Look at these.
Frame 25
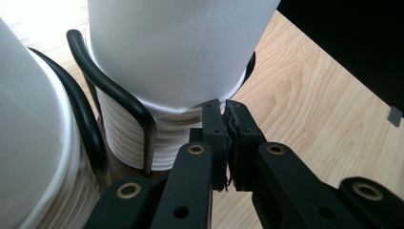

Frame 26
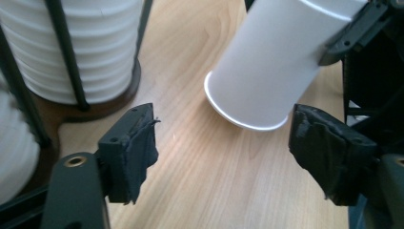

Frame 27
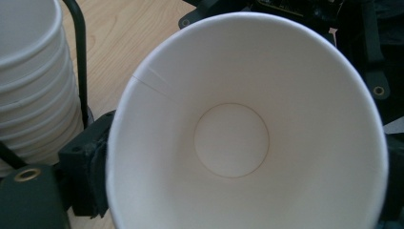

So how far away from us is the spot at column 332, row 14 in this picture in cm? about 12.1 cm
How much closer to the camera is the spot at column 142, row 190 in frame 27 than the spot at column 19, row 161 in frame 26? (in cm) 4.3 cm
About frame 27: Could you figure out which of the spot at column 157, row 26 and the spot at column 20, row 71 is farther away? the spot at column 157, row 26
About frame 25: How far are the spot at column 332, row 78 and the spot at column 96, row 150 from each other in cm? about 40.9 cm
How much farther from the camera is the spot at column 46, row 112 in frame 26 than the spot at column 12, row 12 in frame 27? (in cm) 6.7 cm
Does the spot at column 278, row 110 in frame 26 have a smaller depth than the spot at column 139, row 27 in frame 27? yep
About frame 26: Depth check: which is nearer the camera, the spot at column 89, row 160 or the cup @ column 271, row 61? the spot at column 89, row 160
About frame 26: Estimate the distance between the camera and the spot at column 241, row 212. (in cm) about 18.3 cm
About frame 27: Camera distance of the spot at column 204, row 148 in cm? about 11.8 cm
